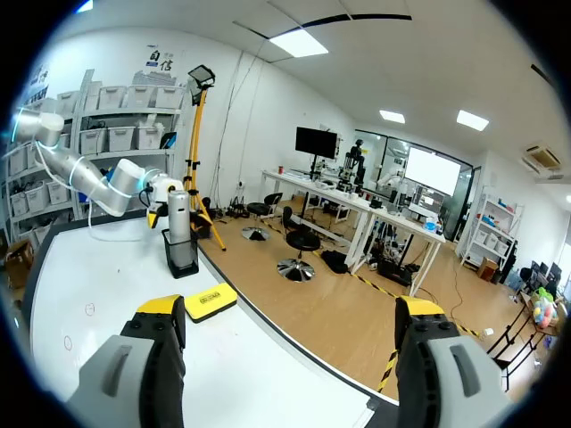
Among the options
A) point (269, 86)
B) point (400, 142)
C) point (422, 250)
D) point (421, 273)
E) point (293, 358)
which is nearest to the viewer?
point (293, 358)

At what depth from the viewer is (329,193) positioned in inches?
78.65

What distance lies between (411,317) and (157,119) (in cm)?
244.5

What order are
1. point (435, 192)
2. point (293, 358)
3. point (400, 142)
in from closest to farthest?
point (293, 358)
point (435, 192)
point (400, 142)

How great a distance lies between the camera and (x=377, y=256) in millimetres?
2277

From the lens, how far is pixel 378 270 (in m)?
2.020

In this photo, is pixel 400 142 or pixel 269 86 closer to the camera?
pixel 269 86

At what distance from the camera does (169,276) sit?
369 millimetres

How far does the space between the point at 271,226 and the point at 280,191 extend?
4.245 feet

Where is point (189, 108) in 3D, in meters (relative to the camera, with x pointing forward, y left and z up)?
(1.827, 1.270, 1.388)

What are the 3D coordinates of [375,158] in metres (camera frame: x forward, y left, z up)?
(5.103, -2.580, 1.825)

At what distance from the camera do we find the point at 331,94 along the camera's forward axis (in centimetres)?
354.6

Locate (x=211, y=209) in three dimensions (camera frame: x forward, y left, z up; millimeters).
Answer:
(2531, 1122, 119)

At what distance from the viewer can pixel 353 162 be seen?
3566mm

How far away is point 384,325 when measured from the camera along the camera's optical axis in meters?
1.231

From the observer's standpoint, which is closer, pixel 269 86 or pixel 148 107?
pixel 148 107

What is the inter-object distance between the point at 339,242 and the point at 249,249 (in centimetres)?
130.0

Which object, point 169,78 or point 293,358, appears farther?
point 169,78

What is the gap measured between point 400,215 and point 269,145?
2.420 m

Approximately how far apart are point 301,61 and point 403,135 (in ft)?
12.416

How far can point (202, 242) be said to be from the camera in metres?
1.916

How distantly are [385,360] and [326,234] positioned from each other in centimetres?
184.3

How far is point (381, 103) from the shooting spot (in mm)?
3172
